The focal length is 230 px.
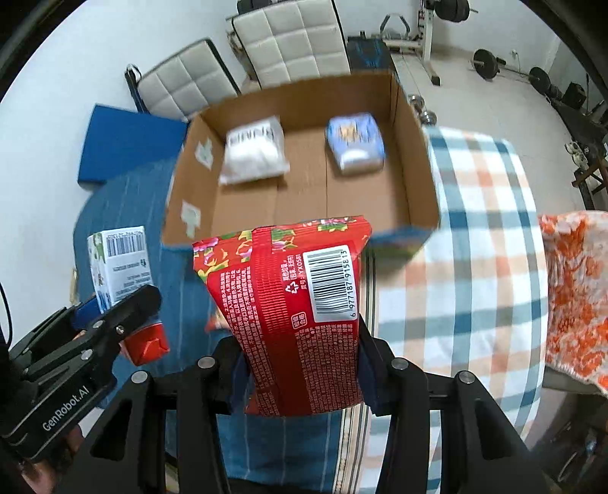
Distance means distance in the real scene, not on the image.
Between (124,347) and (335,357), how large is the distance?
125mm

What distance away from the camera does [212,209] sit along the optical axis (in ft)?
1.31

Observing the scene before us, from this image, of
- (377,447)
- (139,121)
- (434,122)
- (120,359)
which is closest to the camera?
(377,447)

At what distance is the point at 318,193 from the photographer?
35.8cm

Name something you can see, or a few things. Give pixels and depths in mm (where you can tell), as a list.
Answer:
- blue pack [355, 146]: 320 mm
- box [414, 167]: 257 mm
- checked cloth [479, 266]: 272 mm
- orange-patterned cloth [574, 304]
- white pack [255, 152]: 337 mm
- red packet [293, 319]: 84 mm

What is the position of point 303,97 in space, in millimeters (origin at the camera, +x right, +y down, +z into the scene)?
(1, -260, 314)

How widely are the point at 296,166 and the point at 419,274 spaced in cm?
26.1

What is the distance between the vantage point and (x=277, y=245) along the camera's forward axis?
9.2cm

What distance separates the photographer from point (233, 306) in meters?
0.08

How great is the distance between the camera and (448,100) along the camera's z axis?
1.11 m

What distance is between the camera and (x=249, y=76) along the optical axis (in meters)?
1.53

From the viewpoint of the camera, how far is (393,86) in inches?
10.30

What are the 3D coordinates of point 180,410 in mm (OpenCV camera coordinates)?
(-34, 43, 49)

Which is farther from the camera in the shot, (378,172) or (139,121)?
(139,121)

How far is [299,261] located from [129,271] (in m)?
0.11

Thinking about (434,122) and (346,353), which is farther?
(434,122)

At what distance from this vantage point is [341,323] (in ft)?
0.28

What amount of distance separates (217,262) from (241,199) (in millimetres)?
326
